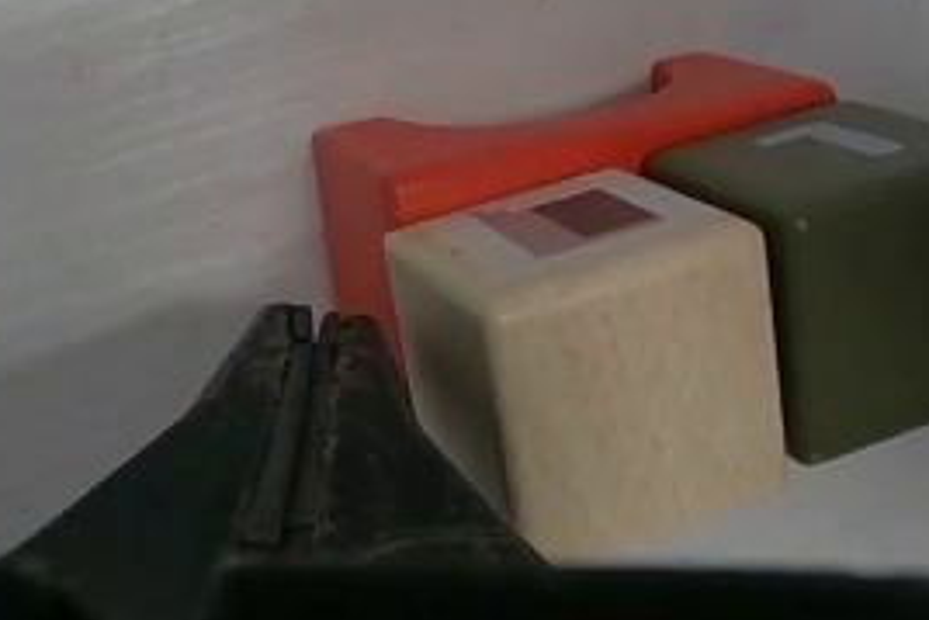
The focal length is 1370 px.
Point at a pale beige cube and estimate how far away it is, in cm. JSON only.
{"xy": [584, 316], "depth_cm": 12.6}
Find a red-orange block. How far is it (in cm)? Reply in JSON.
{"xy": [389, 174], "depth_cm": 15.0}
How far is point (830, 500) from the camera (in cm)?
22.0
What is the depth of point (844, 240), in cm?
13.5
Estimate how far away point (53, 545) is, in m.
0.084
